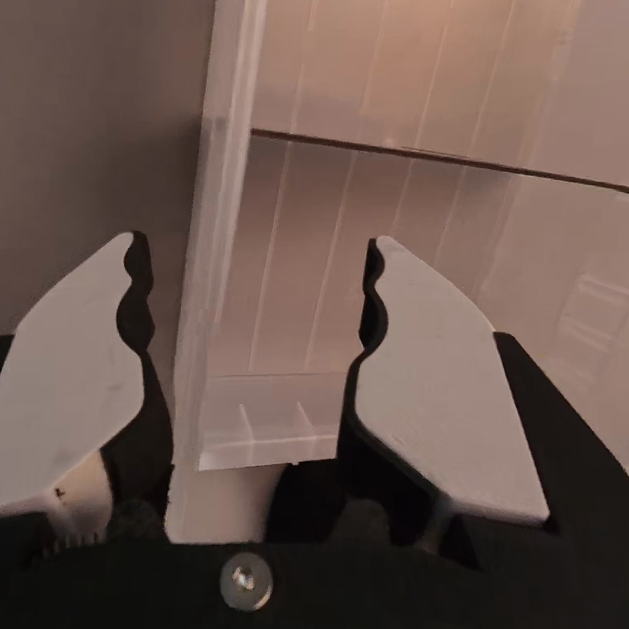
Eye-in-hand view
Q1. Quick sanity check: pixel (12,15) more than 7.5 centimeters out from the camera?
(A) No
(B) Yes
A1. (B)

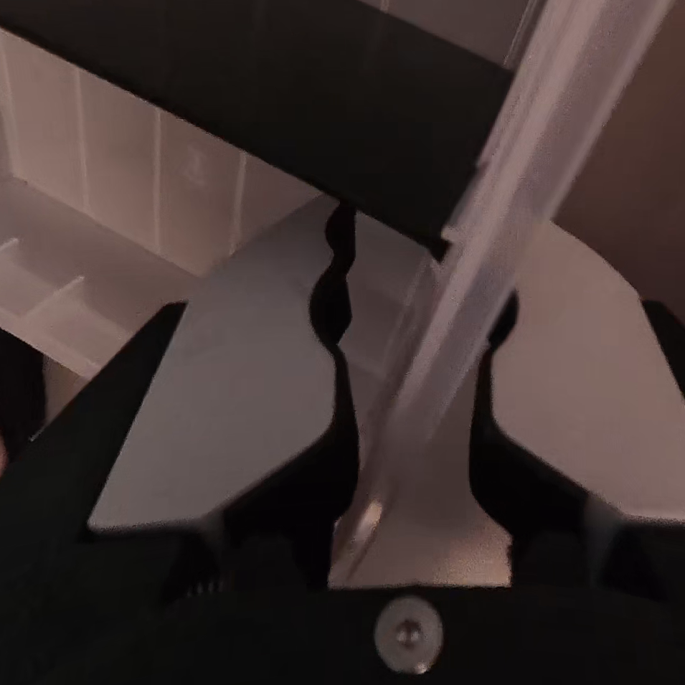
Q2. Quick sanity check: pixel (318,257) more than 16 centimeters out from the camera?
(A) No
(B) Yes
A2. (A)

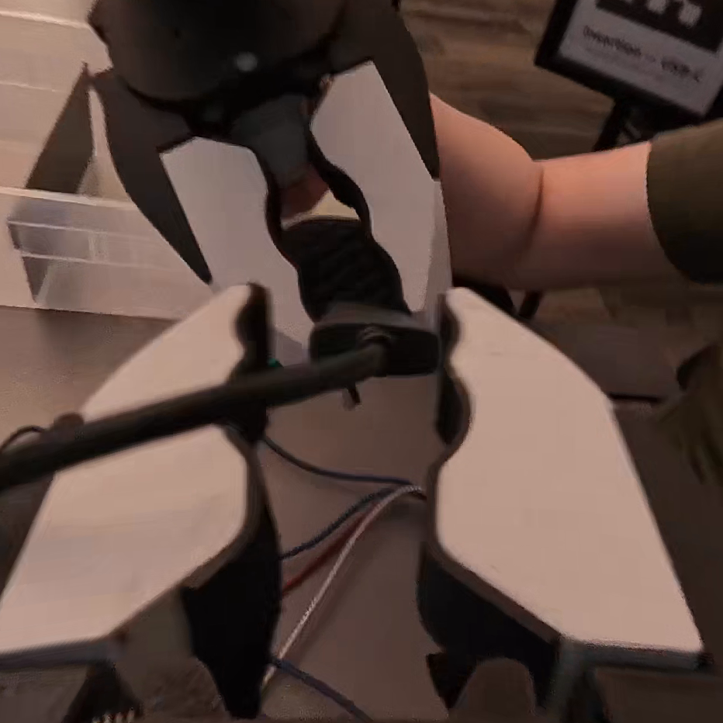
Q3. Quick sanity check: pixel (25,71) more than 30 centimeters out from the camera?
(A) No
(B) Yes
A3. (B)

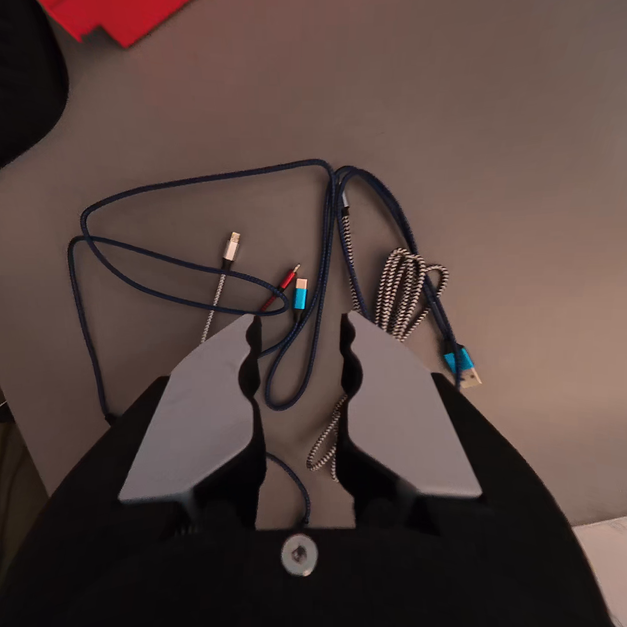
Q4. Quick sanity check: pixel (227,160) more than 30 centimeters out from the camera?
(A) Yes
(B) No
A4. (B)

